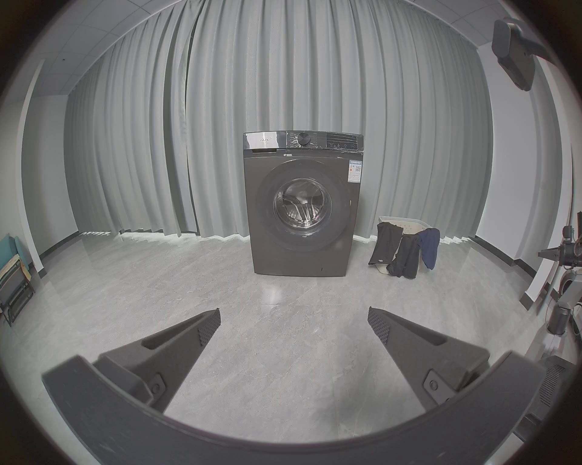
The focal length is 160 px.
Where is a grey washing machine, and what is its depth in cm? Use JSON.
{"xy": [302, 176], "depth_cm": 74.7}
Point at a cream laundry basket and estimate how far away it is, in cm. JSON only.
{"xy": [411, 225], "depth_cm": 104.2}
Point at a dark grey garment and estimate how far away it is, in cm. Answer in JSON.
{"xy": [389, 233], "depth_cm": 86.6}
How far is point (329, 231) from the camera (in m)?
0.812
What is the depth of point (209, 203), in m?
1.334
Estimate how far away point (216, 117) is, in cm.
104.8
